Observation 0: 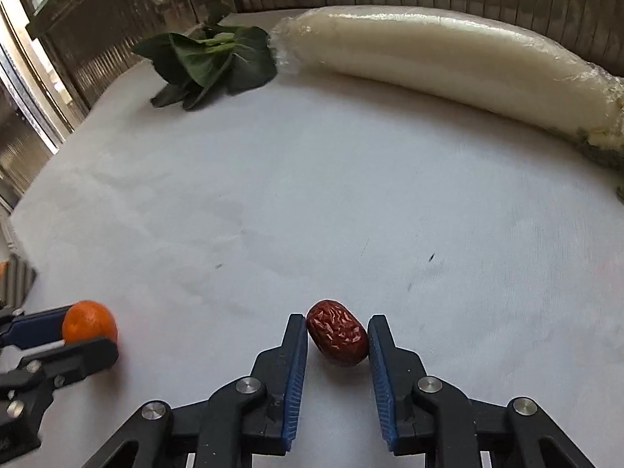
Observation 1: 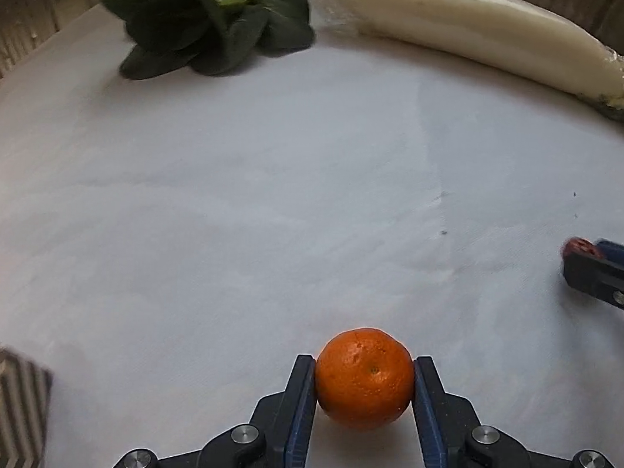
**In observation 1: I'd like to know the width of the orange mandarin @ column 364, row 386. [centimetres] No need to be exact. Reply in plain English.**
3 cm

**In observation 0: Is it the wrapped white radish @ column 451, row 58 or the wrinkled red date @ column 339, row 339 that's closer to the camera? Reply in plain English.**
It looks like the wrinkled red date is nearer.

